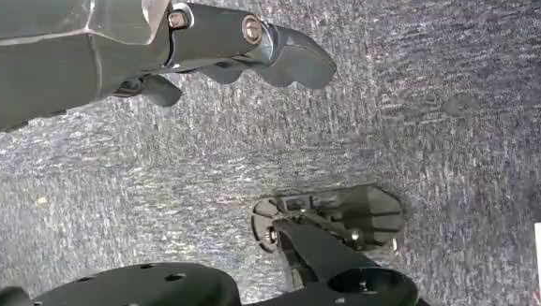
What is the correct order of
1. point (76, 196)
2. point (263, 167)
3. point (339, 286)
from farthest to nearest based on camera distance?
point (76, 196) > point (263, 167) > point (339, 286)

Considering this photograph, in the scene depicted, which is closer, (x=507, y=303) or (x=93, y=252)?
(x=507, y=303)

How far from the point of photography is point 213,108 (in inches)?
25.29

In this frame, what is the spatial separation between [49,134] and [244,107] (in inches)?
17.21

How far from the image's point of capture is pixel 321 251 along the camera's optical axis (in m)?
0.353

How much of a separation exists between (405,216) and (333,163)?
0.121 metres

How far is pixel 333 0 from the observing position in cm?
56.0

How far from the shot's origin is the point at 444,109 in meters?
0.531

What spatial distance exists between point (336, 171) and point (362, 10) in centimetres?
21.7

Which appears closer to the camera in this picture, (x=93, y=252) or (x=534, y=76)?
(x=534, y=76)

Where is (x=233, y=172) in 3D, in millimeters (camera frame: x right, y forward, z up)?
(-60, 645, -32)

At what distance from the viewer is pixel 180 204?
0.690 m

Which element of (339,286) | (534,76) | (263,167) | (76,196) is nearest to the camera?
(339,286)

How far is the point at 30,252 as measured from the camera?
847 millimetres

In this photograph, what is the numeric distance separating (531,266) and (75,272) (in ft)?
2.627

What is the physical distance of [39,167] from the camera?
0.802 meters

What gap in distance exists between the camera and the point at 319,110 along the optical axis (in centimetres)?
58.6

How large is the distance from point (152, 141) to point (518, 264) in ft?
1.858

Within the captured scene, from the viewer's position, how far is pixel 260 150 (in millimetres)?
624

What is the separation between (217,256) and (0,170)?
561mm

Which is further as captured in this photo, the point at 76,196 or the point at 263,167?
the point at 76,196

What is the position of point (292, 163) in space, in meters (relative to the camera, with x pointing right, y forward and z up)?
(0.030, 0.609, -0.016)

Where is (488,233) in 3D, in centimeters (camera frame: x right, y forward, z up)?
(27.5, 52.9, -10.3)
